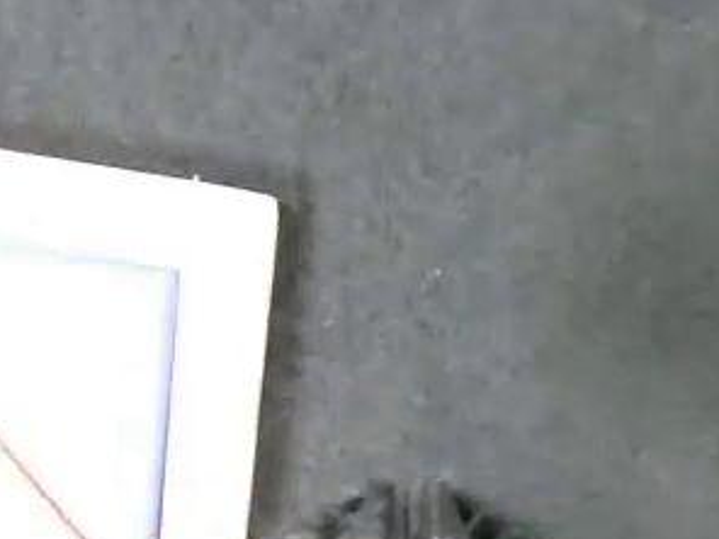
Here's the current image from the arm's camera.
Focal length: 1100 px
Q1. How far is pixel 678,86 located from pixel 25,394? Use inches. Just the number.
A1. 3.9

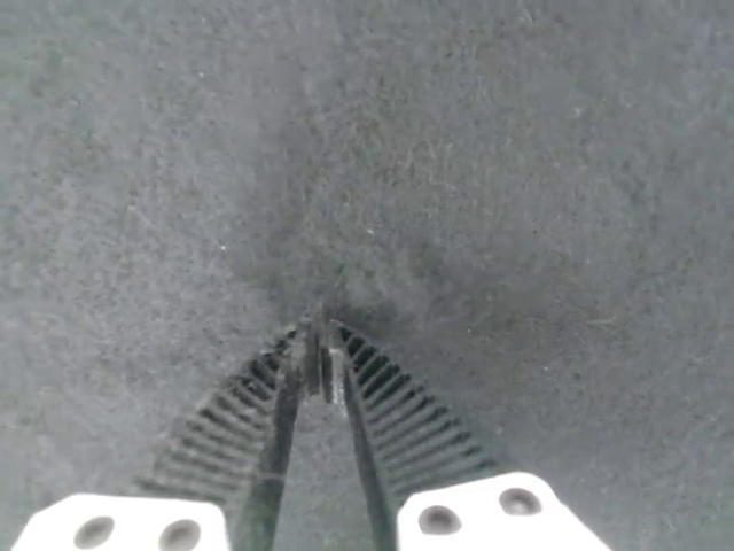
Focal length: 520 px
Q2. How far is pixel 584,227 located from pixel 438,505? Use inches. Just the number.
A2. 3.1

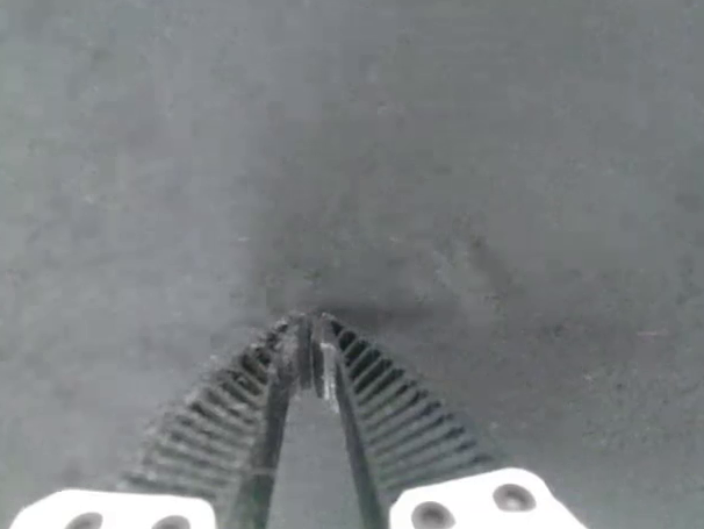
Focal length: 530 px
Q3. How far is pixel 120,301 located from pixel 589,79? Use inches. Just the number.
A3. 4.7

